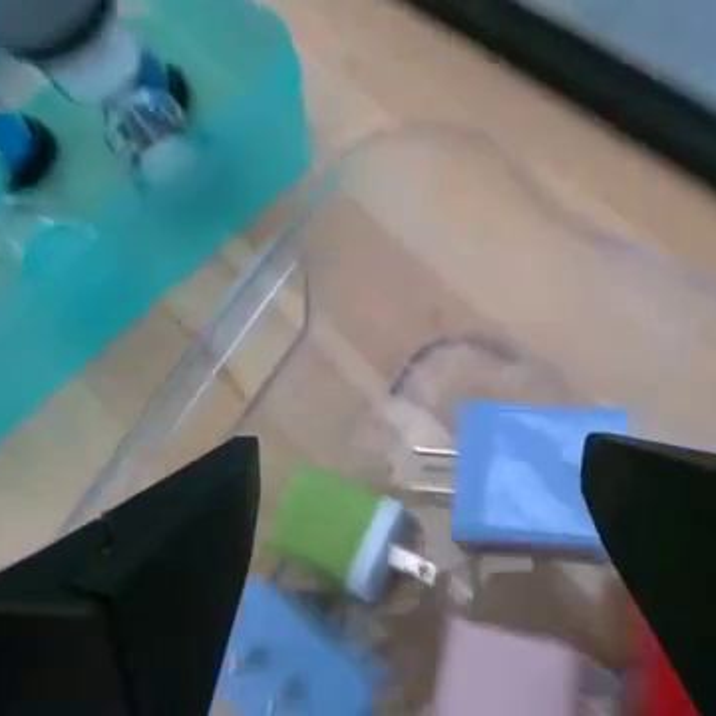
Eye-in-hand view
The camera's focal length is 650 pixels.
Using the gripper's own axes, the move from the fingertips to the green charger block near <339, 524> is 20 millimetres to the left, 67 millimetres down and 76 millimetres forward.
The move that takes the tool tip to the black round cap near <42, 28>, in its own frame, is 123 millimetres to the left, 83 millimetres up and 149 millimetres forward.
